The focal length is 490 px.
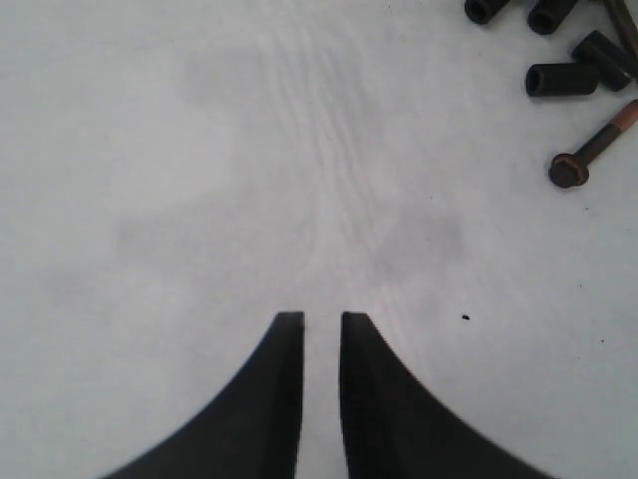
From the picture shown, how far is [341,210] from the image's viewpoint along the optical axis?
265 mm

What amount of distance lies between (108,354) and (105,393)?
0.058ft

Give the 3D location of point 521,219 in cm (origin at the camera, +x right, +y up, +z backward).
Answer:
(11.2, -0.1, -27.5)

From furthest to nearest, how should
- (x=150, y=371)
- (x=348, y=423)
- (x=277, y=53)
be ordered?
(x=277, y=53) > (x=150, y=371) > (x=348, y=423)

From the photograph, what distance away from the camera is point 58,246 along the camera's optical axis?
0.808 ft

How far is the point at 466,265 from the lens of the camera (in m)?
0.266

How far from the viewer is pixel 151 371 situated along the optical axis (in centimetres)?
23.9

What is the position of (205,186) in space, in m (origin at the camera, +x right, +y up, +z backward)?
(-0.060, 0.017, -0.260)

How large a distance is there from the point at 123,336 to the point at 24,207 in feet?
0.270

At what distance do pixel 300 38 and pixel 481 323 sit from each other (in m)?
0.187

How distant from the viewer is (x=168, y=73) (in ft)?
0.889

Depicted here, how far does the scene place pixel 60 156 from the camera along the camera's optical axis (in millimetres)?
256

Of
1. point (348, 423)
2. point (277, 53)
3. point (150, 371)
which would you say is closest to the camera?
point (348, 423)

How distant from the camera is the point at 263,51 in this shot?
280 millimetres

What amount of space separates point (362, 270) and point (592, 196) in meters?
0.140

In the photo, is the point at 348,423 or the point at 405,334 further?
the point at 405,334

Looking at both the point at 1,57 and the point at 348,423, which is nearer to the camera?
the point at 348,423

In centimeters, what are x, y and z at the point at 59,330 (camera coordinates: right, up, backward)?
(-12.5, -5.4, -23.8)

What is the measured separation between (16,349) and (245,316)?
10.7 cm

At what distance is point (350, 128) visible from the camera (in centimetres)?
27.5

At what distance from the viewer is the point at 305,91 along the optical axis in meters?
0.277

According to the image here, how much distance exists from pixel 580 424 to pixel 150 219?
245 millimetres

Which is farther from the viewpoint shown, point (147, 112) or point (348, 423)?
point (147, 112)
